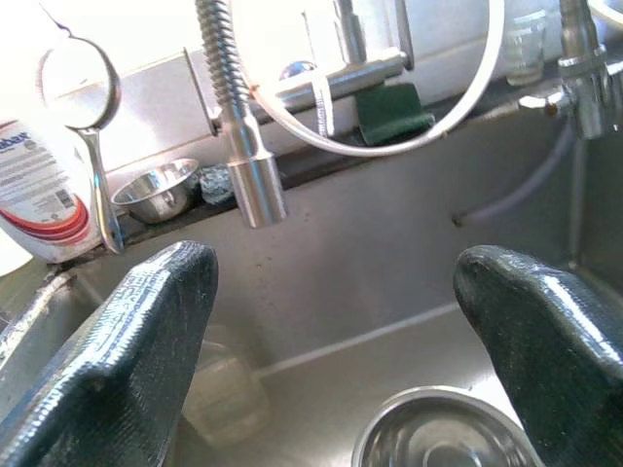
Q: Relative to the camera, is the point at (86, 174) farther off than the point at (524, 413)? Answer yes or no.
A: Yes
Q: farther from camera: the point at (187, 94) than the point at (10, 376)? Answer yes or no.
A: Yes
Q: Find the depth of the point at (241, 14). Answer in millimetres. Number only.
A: 326
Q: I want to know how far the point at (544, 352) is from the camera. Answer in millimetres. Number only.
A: 67
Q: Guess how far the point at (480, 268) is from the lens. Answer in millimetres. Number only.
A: 87
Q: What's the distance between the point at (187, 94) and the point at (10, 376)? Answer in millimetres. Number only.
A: 257
